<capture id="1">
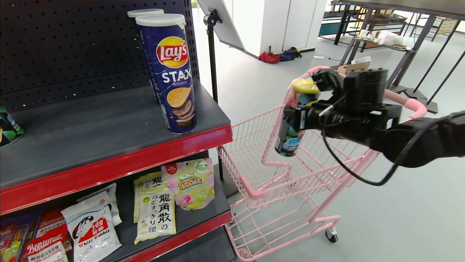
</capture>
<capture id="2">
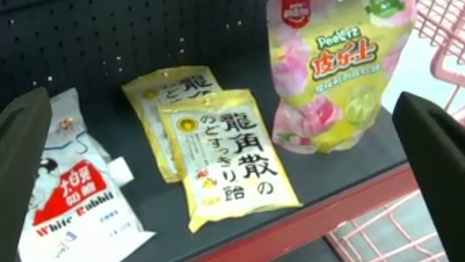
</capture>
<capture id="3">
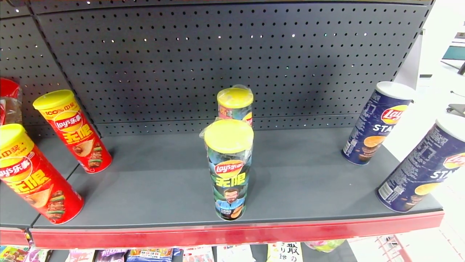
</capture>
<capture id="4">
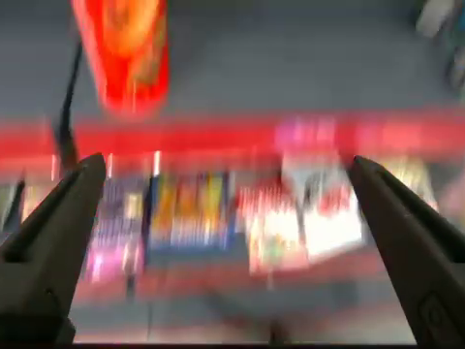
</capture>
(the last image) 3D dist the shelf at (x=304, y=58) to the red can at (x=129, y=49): 21 cm
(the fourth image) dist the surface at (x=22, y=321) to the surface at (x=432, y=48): 48 cm
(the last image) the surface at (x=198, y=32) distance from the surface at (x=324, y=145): 20 cm
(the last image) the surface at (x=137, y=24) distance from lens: 21 cm
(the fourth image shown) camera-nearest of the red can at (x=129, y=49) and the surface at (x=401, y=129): the red can at (x=129, y=49)
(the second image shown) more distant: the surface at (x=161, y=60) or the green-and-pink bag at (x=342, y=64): the surface at (x=161, y=60)
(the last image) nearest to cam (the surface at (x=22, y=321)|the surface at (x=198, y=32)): the surface at (x=22, y=321)
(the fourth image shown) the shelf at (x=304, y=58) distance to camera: 36 cm
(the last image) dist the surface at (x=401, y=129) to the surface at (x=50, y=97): 33 cm
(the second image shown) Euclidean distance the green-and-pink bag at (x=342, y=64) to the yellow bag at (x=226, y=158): 17 cm
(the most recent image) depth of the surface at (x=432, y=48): 40 cm
